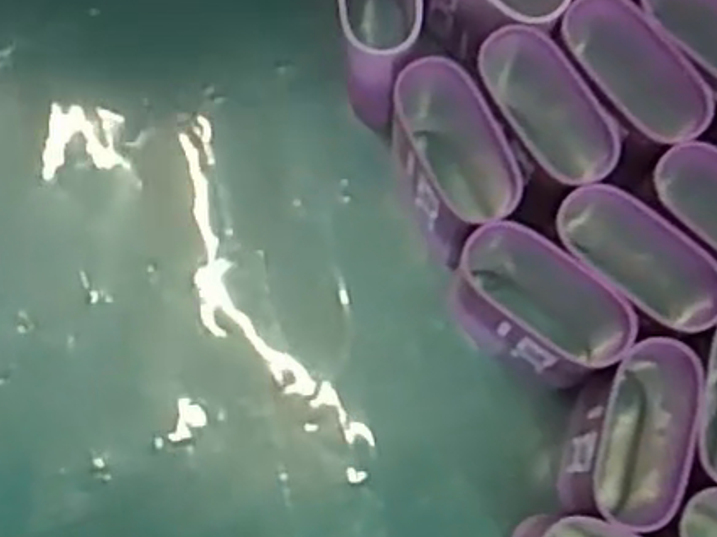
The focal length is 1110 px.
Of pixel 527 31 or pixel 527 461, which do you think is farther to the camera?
pixel 527 461

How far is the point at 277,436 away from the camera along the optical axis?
249 mm

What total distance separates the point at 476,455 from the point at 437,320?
0.102ft

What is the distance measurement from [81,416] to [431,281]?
0.274 ft

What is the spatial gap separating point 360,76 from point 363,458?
0.08 m

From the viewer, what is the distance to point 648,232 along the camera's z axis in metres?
0.21

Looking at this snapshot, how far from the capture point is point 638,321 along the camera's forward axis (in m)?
0.21

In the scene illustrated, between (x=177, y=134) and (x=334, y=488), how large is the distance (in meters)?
0.09

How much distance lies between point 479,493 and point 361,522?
0.03 meters

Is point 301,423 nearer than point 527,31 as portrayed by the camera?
No

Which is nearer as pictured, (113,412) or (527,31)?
(527,31)

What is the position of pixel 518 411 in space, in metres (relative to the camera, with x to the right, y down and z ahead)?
(0.035, 0.031, 0.245)

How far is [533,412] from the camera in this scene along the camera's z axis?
24.4 centimetres

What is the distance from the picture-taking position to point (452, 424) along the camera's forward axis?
0.25 metres

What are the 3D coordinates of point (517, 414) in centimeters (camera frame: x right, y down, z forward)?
(3.5, 3.2, 24.5)

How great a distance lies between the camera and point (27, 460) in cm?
24.0

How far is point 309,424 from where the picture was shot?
25.0 centimetres

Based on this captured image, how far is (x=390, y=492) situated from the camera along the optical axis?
0.813ft

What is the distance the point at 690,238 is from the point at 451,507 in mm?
81

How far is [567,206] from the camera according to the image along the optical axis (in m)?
0.21

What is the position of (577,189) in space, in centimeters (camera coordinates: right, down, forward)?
(4.1, -1.5, 20.9)
